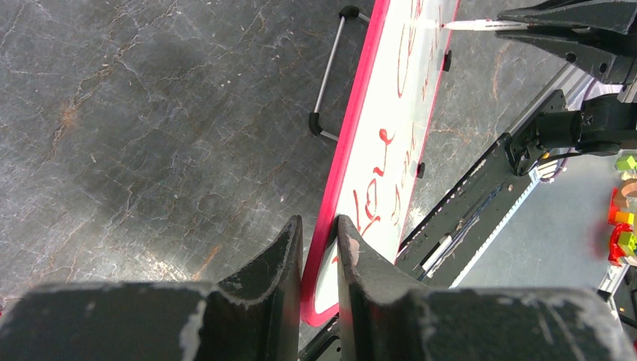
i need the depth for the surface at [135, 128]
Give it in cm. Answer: 28.3
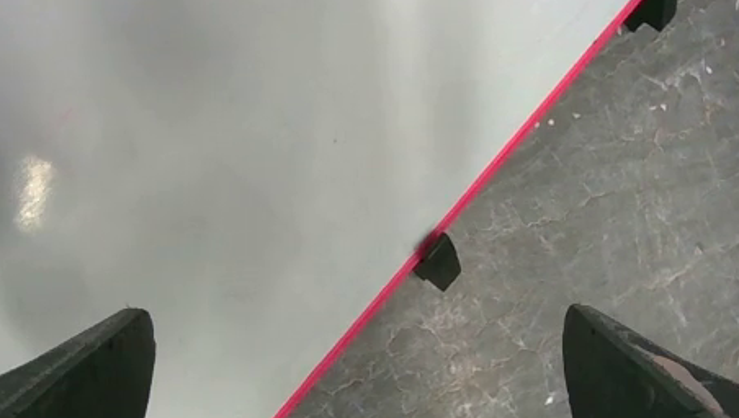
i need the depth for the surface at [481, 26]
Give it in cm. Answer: 25.0
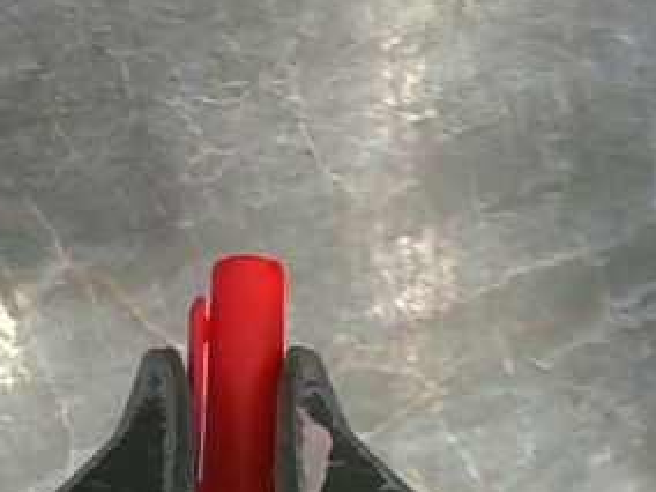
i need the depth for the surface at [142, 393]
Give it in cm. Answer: 12.4
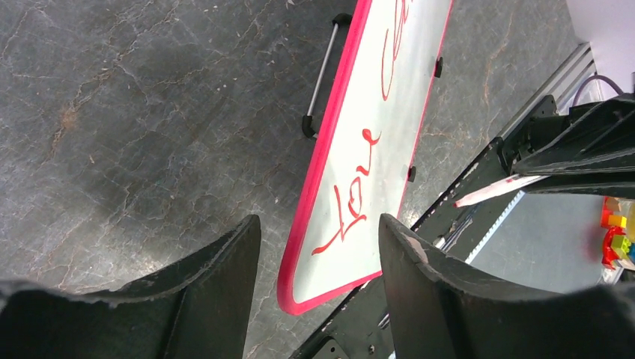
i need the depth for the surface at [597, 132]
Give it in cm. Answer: 22.4
